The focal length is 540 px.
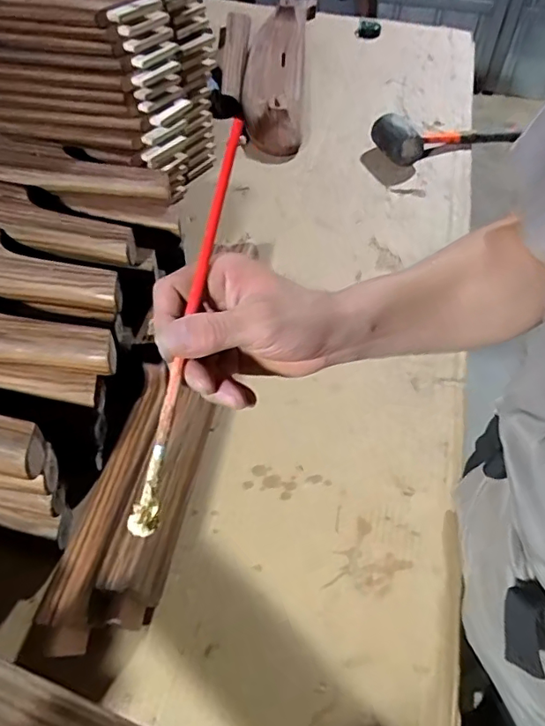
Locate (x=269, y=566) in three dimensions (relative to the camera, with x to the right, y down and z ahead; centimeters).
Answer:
(-0.3, 21.0, 56.3)

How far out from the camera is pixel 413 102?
129.4 cm

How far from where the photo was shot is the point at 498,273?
417mm

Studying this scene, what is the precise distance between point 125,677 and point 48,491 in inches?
7.13

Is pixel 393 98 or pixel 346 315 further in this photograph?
pixel 393 98

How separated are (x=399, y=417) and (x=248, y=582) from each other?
27.8cm

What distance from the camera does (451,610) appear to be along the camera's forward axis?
0.540 m

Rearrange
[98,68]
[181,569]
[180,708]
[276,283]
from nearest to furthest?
[276,283], [180,708], [181,569], [98,68]

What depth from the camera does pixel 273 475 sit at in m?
0.627

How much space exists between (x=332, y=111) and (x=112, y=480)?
104.3 centimetres

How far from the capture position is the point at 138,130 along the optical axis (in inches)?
33.05

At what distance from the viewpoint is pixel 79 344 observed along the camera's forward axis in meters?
0.548

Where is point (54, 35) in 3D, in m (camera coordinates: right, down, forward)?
(-0.314, -0.471, 0.760)

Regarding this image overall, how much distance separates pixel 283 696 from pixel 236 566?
122 millimetres

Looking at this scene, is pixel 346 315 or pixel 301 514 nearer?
pixel 346 315

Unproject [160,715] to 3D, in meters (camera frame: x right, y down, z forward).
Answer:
(-0.096, 0.306, 0.481)

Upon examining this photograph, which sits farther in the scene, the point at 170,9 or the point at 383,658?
the point at 170,9

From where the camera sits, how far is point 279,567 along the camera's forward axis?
22.16 inches

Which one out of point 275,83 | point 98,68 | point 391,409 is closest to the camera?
point 391,409

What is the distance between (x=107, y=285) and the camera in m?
0.606

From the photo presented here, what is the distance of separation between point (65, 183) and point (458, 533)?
68.5 centimetres

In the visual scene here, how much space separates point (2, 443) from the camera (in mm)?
468

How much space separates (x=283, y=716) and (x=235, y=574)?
13.0cm
